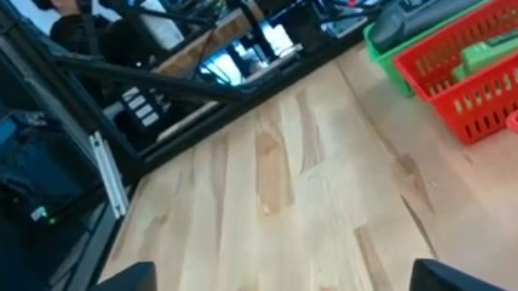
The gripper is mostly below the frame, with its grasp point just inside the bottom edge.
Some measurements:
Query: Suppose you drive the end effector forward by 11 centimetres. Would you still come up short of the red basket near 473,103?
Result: Yes
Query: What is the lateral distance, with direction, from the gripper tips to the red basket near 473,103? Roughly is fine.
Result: Approximately 15 centimetres to the right.
